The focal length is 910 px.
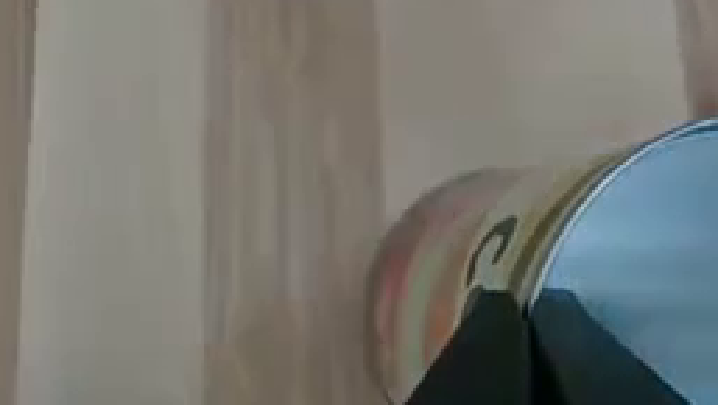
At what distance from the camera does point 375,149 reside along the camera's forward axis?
0.243 metres

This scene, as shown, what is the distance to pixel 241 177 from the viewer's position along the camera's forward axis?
0.783ft

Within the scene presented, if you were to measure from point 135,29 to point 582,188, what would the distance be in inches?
6.54

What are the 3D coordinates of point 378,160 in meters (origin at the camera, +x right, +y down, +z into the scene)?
(0.006, -0.011, 0.242)

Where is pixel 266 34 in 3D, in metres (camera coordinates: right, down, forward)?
(-0.025, -0.046, 0.249)

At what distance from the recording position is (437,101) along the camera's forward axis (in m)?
0.247

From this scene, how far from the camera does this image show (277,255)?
234 mm

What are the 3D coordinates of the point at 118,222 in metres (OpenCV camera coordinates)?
(-0.060, 0.005, 0.234)

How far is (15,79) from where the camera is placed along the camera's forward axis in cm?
24.1

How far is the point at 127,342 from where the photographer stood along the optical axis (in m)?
0.227

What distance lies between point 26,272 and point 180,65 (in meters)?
0.066

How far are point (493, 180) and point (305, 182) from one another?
4.9cm

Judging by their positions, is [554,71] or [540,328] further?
[554,71]

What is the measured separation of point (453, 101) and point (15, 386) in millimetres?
132

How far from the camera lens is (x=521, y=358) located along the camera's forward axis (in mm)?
86

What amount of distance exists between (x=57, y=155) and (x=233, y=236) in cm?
5.0

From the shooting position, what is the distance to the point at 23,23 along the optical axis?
24.5 centimetres

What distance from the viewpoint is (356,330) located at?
0.231 m
